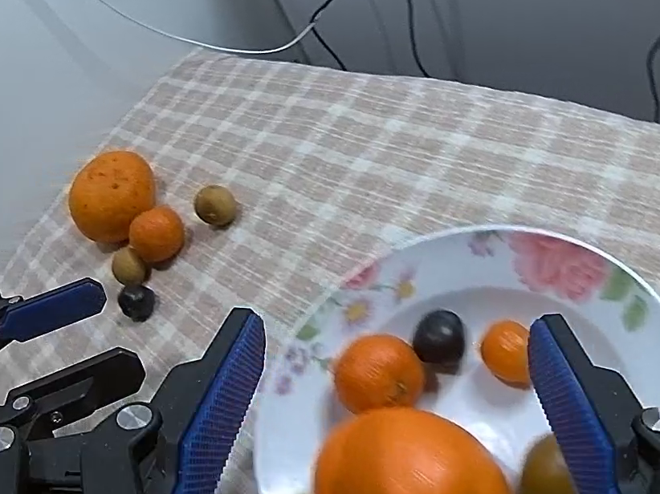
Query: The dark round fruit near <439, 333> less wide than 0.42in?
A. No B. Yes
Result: A
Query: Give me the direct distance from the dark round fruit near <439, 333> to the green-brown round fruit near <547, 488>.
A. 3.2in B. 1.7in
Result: A
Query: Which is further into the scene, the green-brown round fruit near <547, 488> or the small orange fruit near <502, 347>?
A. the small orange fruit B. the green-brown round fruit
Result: A
